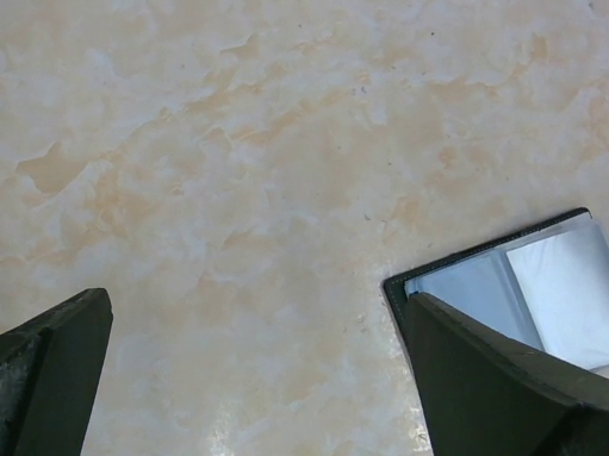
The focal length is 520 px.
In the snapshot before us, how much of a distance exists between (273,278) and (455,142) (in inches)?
6.24

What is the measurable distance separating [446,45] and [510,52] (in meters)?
0.049

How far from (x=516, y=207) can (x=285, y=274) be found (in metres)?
0.169

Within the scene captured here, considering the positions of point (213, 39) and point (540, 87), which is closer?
point (213, 39)

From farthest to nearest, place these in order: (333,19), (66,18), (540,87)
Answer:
1. (540,87)
2. (333,19)
3. (66,18)

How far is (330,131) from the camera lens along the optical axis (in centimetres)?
35.0

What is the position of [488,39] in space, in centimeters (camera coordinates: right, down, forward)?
(13.0, -13.5, 38.4)

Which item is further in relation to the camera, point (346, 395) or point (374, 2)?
point (374, 2)

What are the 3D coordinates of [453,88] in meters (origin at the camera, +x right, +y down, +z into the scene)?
(0.103, -0.097, 0.373)

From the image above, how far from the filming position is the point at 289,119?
1.130ft

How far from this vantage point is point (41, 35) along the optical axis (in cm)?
31.8

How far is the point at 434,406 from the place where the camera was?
0.419 feet

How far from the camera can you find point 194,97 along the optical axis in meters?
0.333

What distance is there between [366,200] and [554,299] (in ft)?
0.452

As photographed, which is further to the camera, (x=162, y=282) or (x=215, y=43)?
(x=215, y=43)

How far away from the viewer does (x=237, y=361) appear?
315 millimetres

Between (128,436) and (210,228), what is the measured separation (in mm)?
136

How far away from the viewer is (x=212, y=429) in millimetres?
306

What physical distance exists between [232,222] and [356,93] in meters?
0.123

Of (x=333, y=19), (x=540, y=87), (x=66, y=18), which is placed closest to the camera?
(x=66, y=18)

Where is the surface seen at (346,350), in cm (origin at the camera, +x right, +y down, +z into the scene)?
(2.6, 7.8, 33.1)

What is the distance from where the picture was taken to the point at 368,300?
338 mm

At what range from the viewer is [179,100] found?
0.331m
